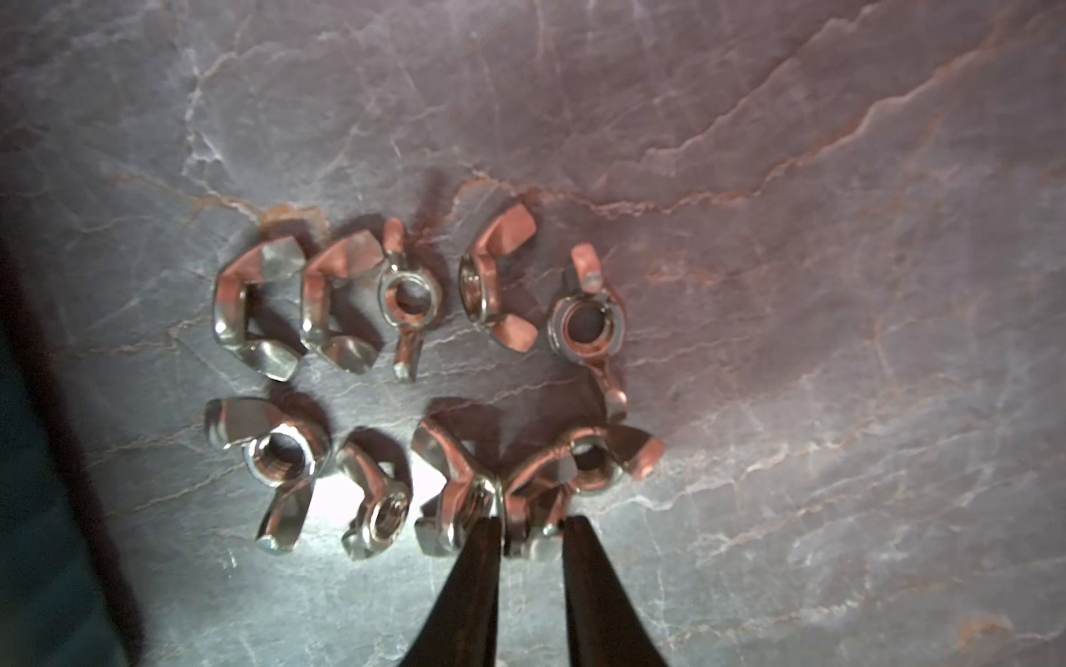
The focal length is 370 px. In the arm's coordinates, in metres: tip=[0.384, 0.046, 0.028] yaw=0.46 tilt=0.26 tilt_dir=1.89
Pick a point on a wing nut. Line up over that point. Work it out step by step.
Wing nut: at (577, 462)
Going straight down, the gripper lands at: (527, 515)
Error right in the picture ≈ 0.015 m
Error up in the picture ≈ 0.012 m
Picture right, in the arm's axes = (cos(yaw), sin(yaw)) = (cos(0.46), sin(0.46)) = (0.896, 0.444)
Picture up, in the arm's axes = (-sin(yaw), cos(yaw)) = (-0.444, 0.896)
Move = error right × picture right + error up × picture up = 0.015 × (0.896, 0.444) + 0.012 × (-0.444, 0.896) = (0.008, 0.017) m
New position = tip + move = (0.384, 0.046) + (0.008, 0.017) = (0.392, 0.063) m
Distance to move = √(0.008² + 0.017²) = 0.019 m
Lined up before the move (within 0.02 m)? 0.019 < 0.02, so yes
